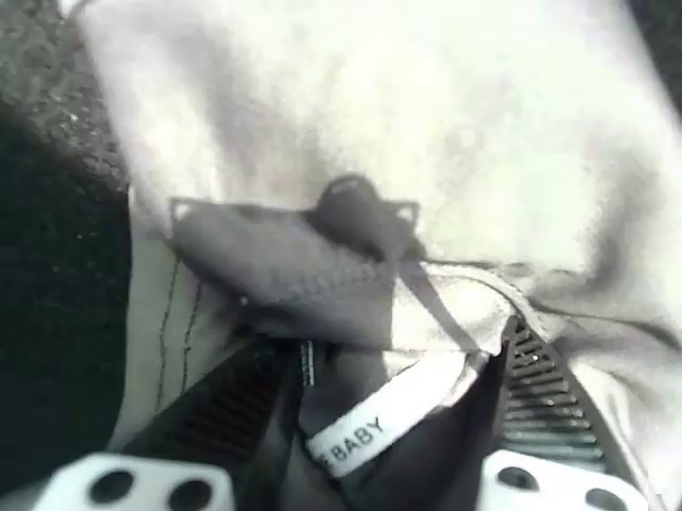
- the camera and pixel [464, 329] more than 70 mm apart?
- Yes
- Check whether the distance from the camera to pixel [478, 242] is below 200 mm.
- Yes
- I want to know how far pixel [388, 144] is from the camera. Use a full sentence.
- Pixel [388, 144] appears at a camera distance of 103 mm.
